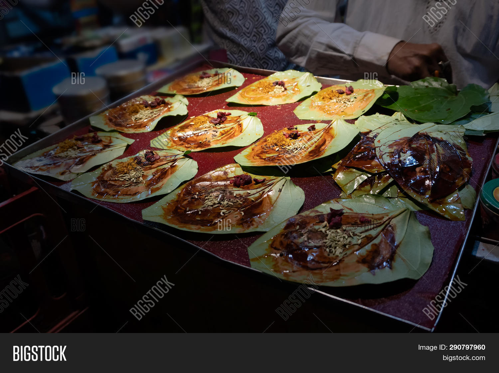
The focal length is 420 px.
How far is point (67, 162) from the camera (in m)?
0.516
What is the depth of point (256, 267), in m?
0.363
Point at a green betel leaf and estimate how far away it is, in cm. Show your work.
Location: (347, 244)
Opposite edges: (248, 250), (429, 239)
Size in the image = √((429 − 248)² + (250 − 239)²) = 181 px
True size ≈ 16.0 cm
Distance from the camera = focal length × true size ÷ size in the image = 420 × 16.0 ÷ 181 = 37.1 cm
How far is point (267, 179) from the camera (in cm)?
45.9
